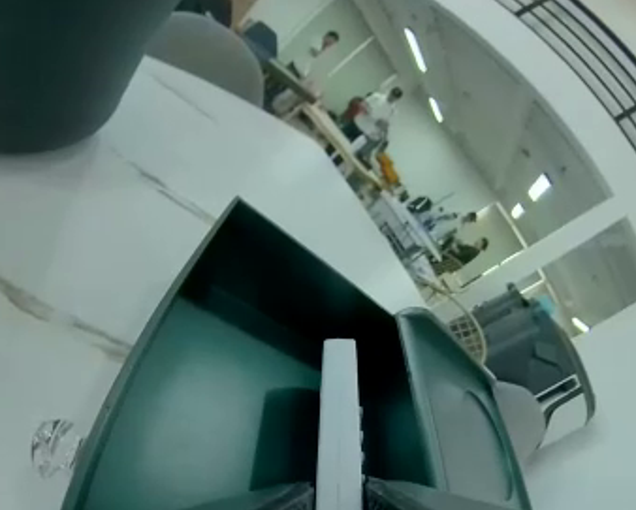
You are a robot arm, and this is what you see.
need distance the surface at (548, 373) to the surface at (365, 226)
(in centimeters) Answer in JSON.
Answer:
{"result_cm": 119.6}
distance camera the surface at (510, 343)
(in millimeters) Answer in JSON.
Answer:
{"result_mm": 1140}
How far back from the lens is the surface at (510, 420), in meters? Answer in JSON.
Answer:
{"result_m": 0.903}
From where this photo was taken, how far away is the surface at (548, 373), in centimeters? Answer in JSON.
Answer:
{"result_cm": 98.9}
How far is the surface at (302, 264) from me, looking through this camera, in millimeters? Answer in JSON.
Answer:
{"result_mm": 166}
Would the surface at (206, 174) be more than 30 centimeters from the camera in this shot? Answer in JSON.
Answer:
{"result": false}
